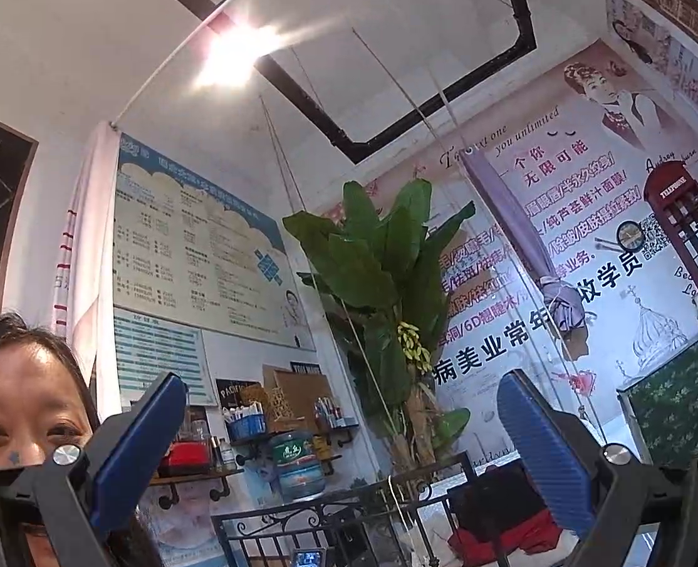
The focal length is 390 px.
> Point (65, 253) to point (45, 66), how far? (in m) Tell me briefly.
Straight-line distance, point (65, 253) to point (45, 66): 1.44 m.
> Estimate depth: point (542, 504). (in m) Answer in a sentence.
From where the picture was taken, point (542, 504) is about 1.48 m away.
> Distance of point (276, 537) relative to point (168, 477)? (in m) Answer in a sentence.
The real-world distance between point (168, 477) and point (276, 537) is approximately 0.54 m.
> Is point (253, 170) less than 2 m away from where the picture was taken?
nope
